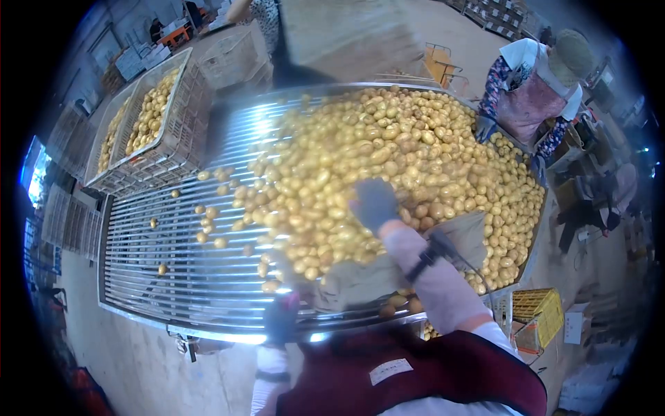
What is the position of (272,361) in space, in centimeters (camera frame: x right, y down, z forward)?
(-14.5, 29.7, 33.4)

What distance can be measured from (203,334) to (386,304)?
1.870ft

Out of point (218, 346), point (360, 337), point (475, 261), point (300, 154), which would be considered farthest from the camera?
point (218, 346)

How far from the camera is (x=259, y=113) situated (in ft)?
2.707

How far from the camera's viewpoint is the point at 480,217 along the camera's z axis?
517mm

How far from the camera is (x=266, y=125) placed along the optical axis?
76.9 centimetres

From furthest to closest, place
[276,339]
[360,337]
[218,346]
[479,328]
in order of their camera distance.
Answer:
[218,346] → [360,337] → [276,339] → [479,328]

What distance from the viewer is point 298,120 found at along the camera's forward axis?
2.483 feet

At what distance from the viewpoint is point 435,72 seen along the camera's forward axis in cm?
106.0

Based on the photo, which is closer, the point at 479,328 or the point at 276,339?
the point at 479,328

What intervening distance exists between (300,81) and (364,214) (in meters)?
0.954

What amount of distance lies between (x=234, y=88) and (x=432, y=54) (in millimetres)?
1481

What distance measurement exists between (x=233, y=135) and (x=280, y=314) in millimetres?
740

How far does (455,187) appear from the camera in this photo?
0.584 metres

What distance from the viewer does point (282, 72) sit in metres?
1.011

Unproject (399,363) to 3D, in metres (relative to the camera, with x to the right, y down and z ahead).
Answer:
(0.083, 0.229, 0.257)

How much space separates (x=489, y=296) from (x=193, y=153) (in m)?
1.160

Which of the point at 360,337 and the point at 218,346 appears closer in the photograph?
the point at 360,337

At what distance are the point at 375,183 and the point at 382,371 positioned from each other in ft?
1.192

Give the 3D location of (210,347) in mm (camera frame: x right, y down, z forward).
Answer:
(-619, 620, 694)

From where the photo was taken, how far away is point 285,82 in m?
1.069

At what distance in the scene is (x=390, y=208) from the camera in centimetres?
42.3

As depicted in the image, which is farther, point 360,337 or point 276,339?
point 360,337
